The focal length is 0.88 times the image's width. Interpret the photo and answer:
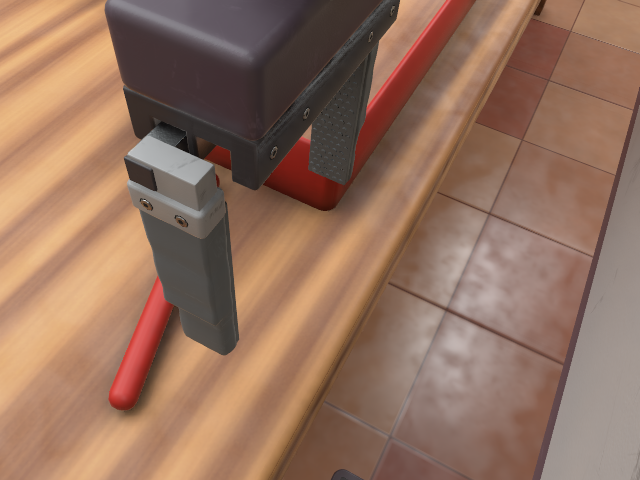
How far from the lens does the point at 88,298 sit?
14.09 inches

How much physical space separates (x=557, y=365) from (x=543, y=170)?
585 millimetres

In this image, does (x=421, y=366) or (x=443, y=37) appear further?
(x=421, y=366)

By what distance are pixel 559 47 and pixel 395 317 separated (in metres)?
1.239

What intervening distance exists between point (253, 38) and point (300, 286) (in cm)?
24.9

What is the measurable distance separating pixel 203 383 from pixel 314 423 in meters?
0.804

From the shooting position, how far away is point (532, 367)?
1189 mm

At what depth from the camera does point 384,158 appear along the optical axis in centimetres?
45.2

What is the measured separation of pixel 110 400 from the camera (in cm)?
30.7

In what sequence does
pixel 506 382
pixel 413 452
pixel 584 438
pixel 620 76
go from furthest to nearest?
pixel 620 76 → pixel 506 382 → pixel 413 452 → pixel 584 438

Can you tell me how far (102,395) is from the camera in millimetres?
321

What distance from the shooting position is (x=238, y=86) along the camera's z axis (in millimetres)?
142

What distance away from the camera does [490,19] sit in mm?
585

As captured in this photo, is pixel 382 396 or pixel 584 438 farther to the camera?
pixel 382 396

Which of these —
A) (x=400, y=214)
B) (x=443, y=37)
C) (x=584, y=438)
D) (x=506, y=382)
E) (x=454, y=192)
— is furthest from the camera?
(x=454, y=192)

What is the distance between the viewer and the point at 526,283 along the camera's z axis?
131.7 centimetres

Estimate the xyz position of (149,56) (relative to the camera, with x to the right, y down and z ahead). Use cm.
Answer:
(-4.5, -4.9, 15.0)

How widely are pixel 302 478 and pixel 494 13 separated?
0.825 metres

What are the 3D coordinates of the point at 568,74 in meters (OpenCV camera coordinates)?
(0.800, -0.533, 1.821)

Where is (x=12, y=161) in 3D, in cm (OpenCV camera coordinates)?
(-23.0, -5.9, 42.2)

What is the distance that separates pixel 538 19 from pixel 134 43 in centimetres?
215.8

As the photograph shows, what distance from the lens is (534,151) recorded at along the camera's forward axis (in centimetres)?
159.1

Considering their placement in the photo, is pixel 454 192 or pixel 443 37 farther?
pixel 454 192
